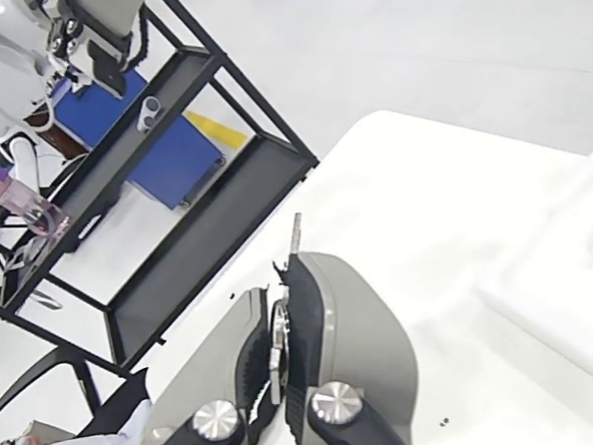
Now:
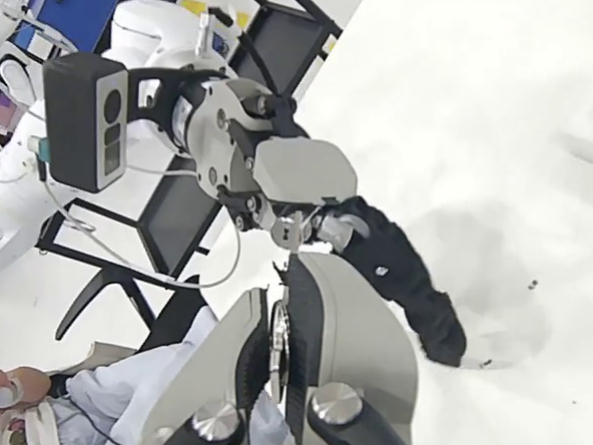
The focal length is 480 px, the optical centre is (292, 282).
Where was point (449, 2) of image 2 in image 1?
[406, 161]
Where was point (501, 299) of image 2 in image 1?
[416, 431]
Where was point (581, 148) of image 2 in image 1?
[494, 303]
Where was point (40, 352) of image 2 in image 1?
out of view
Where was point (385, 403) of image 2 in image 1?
on the gripper
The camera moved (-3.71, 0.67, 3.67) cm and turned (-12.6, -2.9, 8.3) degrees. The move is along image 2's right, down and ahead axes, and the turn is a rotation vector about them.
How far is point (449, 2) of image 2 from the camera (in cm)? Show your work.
Match in image 1: (406, 161)
Lens distortion: too large to triangulate
Depth ≈ 58.6 cm
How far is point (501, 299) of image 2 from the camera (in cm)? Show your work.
Match in image 1: (416, 431)
Lens distortion: small
Corrected for the turn = (416, 431) rotated by (12.6, 2.9, -8.3) degrees = (449, 302)
Shift in x = 449 - 501 = -52 px
Pixels from centre = 449 - 292 = 157 px
Depth = (focal length * move right - pixels from centre * move ahead) / shift = (480 * (-3.71) - 157 * 3.67) / (-52) = (-1780.8 - 576.19) / (-52) = -2356.99 / (-52) = 45.3 cm
